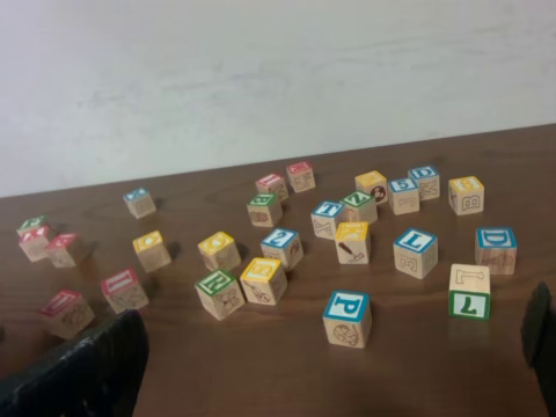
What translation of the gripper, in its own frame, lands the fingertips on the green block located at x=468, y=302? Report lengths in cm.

Using the gripper's own axes, the move from the fingertips to the green block located at x=468, y=302 is 10.4 cm to the right, 11.6 cm down and 16.2 cm forward.

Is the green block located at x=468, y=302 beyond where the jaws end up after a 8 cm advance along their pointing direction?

Yep

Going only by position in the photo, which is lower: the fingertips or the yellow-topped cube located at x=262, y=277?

The fingertips are lower in the photo.

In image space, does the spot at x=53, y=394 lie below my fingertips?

Yep.

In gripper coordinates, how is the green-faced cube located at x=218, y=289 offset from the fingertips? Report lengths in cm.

Move the gripper 10.1 cm to the left, 13.1 cm down and 19.7 cm forward.

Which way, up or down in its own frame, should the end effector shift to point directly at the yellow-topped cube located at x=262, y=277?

You'd move down.

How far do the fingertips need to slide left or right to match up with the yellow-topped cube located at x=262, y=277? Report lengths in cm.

About 6.3 cm to the left.

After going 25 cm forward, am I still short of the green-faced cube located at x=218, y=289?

Nope

